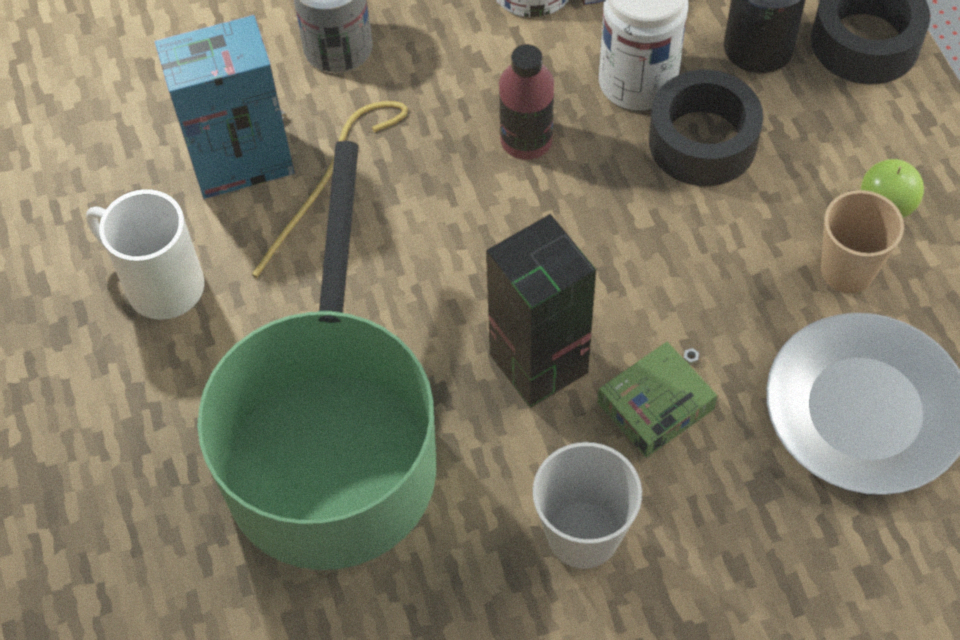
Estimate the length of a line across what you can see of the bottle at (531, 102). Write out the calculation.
Physical size ≈ 5.3 cm
Edge pixels: (499, 102), (553, 102)
Size in the image = 553 − 499 = 54 px
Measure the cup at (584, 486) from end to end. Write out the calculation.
Physical size ≈ 10.1 cm
Edge pixels: (570, 445), (610, 556)
Size in the image = √((610 − 570)² + (556 − 445)²) = 118 px
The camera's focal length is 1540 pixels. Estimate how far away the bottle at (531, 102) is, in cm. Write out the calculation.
Distance from the camera = focal length × physical size ÷ size in the image = 1540 × 5.3 ÷ 54 = 151.1 cm
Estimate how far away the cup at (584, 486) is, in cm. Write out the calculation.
Distance from the camera = focal length × physical size ÷ size in the image = 1540 × 10.1 ÷ 118 = 131.8 cm
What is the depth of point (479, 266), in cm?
151.2
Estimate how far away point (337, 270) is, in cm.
137.1
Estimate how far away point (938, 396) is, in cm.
141.9
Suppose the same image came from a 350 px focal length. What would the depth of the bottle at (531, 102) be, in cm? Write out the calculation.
Distance from the camera = focal length × physical size ÷ size in the image = 350 × 5.3 ÷ 54 = 34.4 cm
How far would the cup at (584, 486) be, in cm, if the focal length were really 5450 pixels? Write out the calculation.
Distance from the camera = focal length × physical size ÷ size in the image = 5450 × 10.1 ÷ 118 = 466.5 cm
